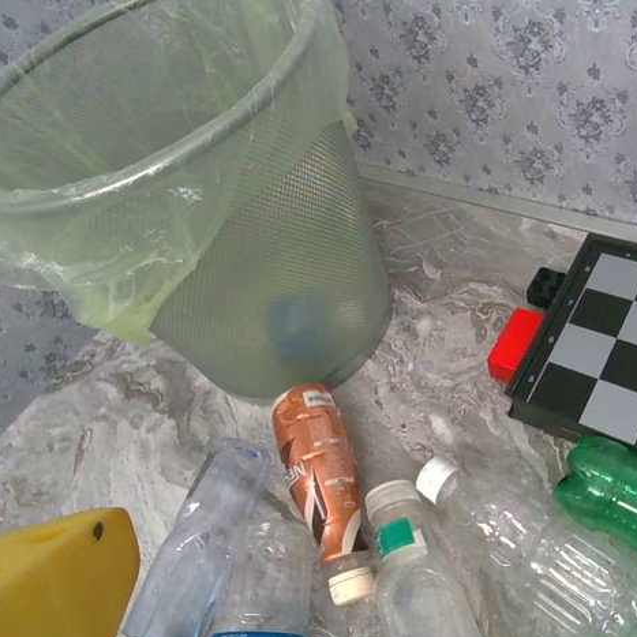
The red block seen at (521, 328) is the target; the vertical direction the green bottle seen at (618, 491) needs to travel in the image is up.
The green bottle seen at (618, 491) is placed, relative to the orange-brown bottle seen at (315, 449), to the right in this shot.
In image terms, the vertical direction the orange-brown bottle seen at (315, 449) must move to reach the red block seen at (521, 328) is up.
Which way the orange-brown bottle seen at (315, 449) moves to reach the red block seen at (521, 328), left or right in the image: right.
